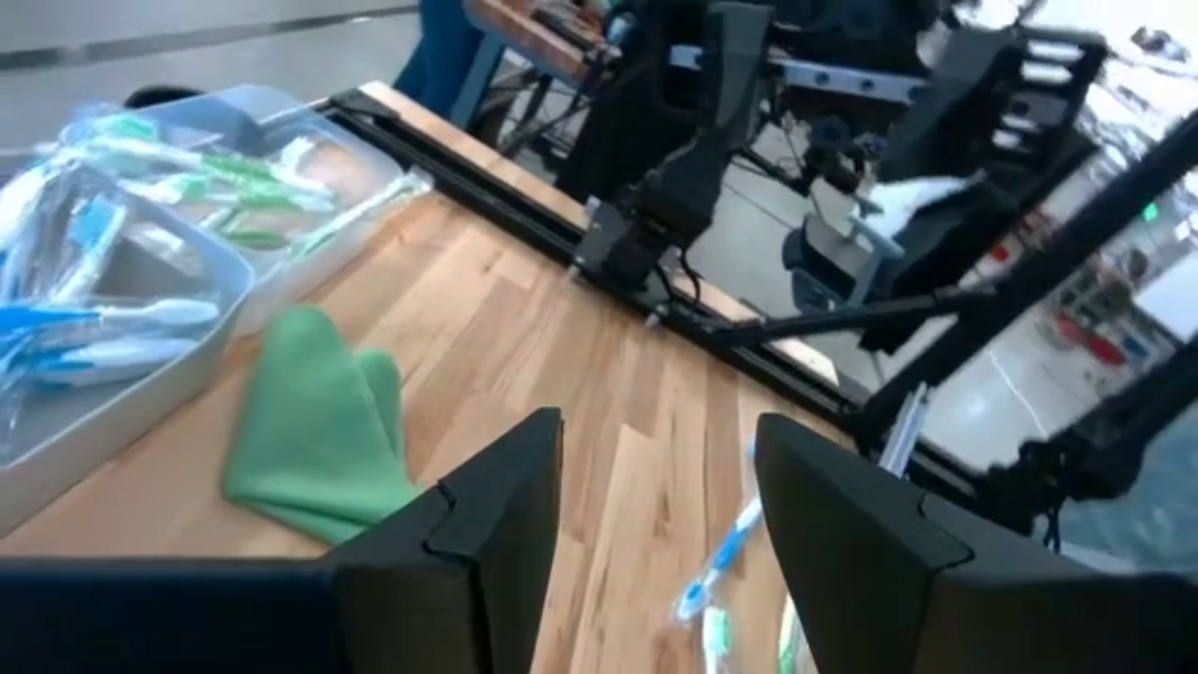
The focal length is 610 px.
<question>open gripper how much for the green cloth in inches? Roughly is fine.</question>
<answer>4 inches, roughly.</answer>
